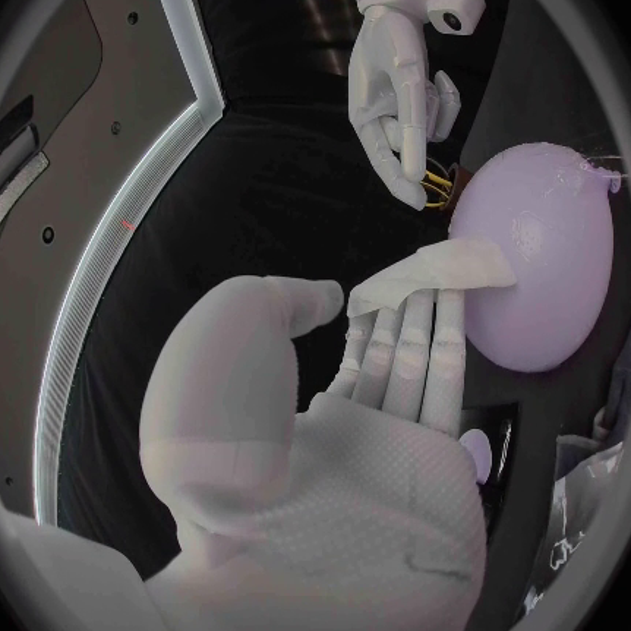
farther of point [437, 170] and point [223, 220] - point [223, 220]
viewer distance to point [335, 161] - 80.5 centimeters
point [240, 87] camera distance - 87.6 centimeters
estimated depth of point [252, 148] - 89.8 centimeters
